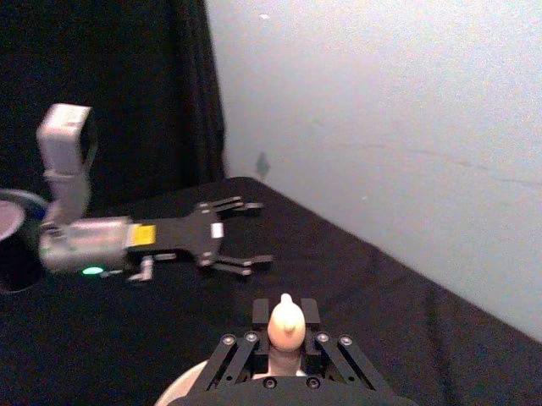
Prompt: Find out if the spot at pixel (156, 74) is farther than 0.64 meters from the camera
[A] Yes [B] No
Response: [A]

Prompt: Find out if the spot at pixel (511, 202) is farther than 0.1 meters from the camera
[A] Yes [B] No
Response: [A]

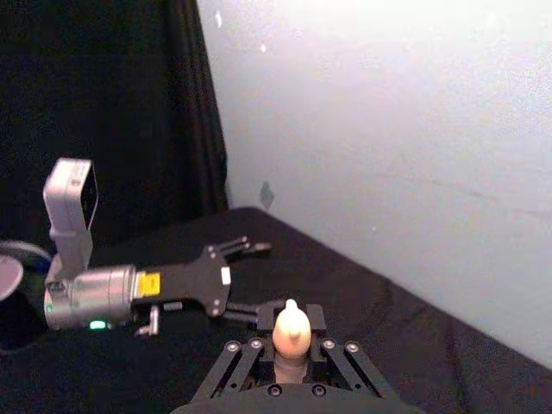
Prompt: Find out if the spot at pixel (394, 273) is farther than 0.2 meters from the camera
[A] Yes [B] No
Response: [A]

Prompt: Find out if the spot at pixel (451, 107) is farther than 0.55 meters from the camera
[A] No [B] Yes
Response: [A]

